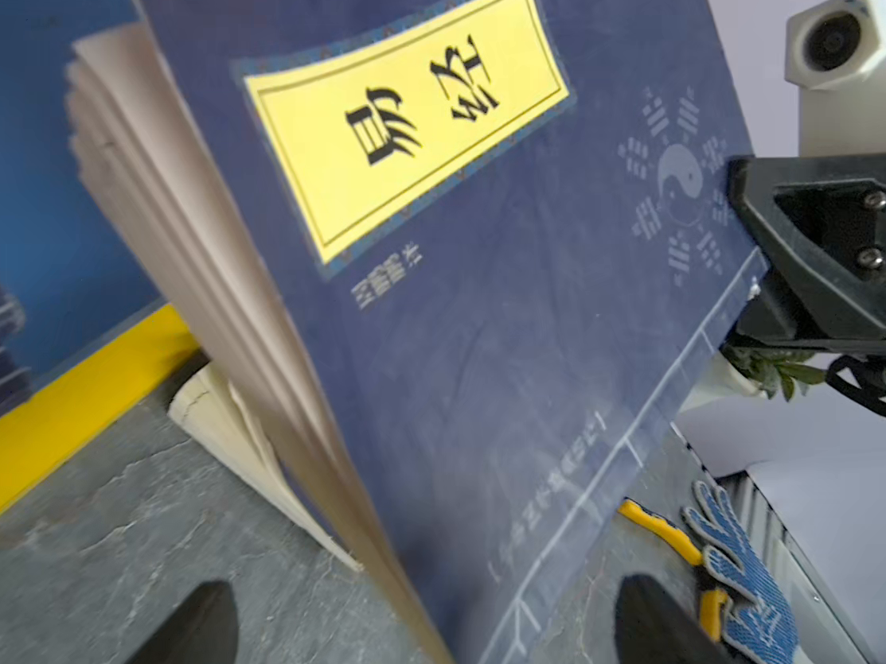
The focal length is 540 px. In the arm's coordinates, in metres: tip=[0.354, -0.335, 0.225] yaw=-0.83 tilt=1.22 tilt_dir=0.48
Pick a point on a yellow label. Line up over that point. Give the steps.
Yellow label: at (377, 120)
Where the gripper would land: (408, 618)
Offset right in the picture: about -0.030 m
Offset up in the picture: about 0.074 m
Picture right, in the arm's axes = (cos(yaw), sin(yaw)) = (cos(-0.83), sin(-0.83)) = (0.675, -0.738)
Picture up, in the arm's axes = (-sin(yaw), cos(yaw)) = (0.738, 0.675)
Move = offset right * picture right + offset up * picture up = -0.030 * (0.675, -0.738) + 0.074 * (0.738, 0.675) = (0.034, 0.072) m
Goal = tip + move = (0.354, -0.335) + (0.034, 0.072) = (0.388, -0.263) m
Length of the move = sqrt(0.034^2 + 0.072^2) = 0.080 m
Lined up to begin with (within 0.02 m)? 0.080 >= 0.02, so no
